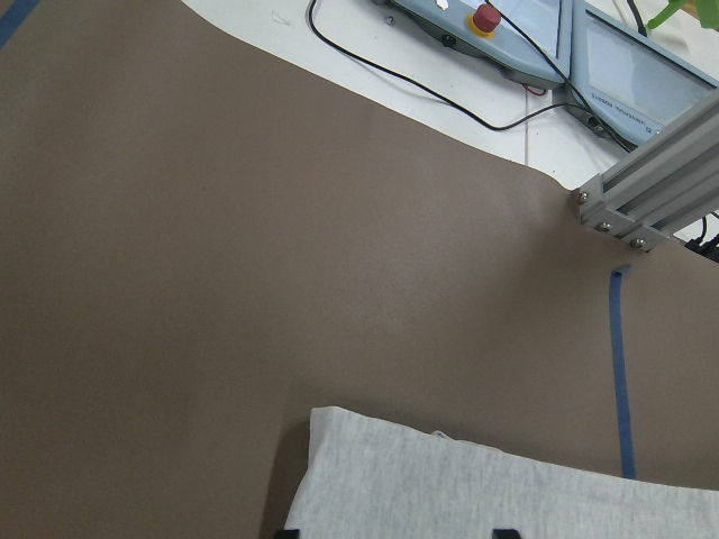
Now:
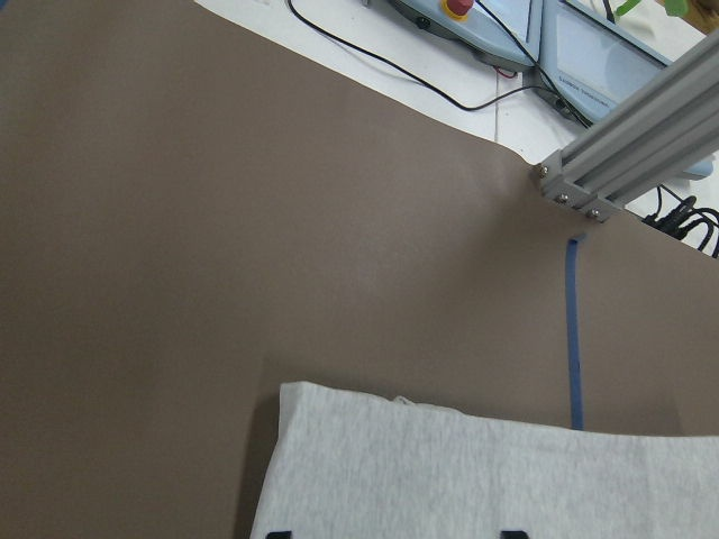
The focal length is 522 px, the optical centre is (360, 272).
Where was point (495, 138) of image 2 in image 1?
[526, 159]
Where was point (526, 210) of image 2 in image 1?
[564, 239]
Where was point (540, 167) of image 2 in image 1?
[579, 193]
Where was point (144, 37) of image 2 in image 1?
[159, 63]
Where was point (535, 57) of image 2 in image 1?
[566, 74]
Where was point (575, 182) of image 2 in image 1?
[618, 209]
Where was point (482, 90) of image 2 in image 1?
[510, 109]
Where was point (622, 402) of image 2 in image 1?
[676, 451]
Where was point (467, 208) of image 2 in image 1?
[502, 238]
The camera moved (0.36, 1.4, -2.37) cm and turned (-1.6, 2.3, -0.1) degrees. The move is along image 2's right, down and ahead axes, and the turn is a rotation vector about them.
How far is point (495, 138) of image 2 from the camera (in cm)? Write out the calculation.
Match in image 1: (526, 159)
Lens distortion: small
Without the rotation = (526, 159) rotated by (1.6, -2.3, 0.1) degrees = (504, 145)
Disparity in x = 504 - 495 = 9 px, too small to triangulate
Estimated depth ≈ 59.6 cm
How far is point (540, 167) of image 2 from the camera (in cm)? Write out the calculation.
Match in image 1: (579, 193)
Lens distortion: small
Without the rotation = (579, 193) rotated by (1.6, -2.3, 0.1) degrees = (556, 180)
Disparity in x = 556 - 540 = 16 px
Pixels from centre = 556 - 360 = 196 px
Depth = (focal length × move right - pixels from centre × move ahead) / disparity = (522 × 0.36 - 196 × (-2.37)) / 16 = (187.92 - (-464.52)) / 16 = 652.44 / 16 = 40.8 cm
